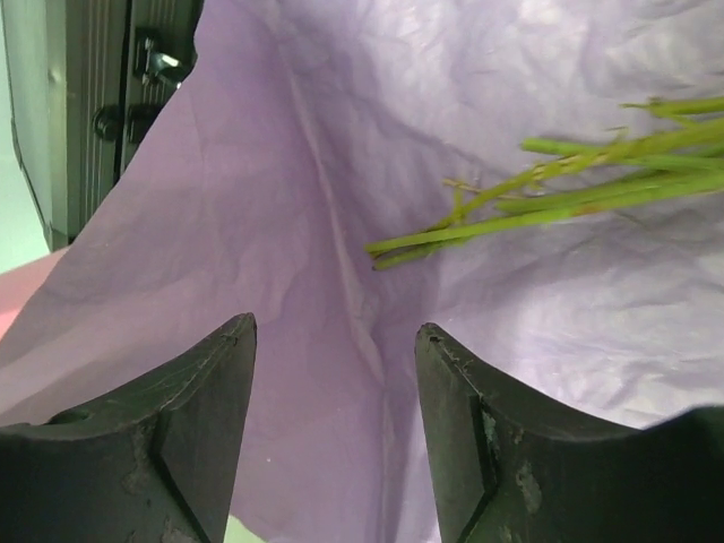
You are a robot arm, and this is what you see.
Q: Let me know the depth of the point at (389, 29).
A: 23.5 centimeters.
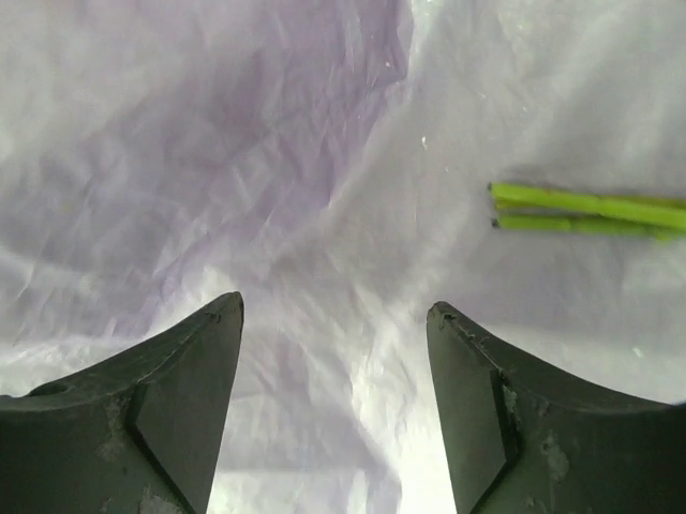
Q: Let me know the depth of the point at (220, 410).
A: 12.8 centimeters.
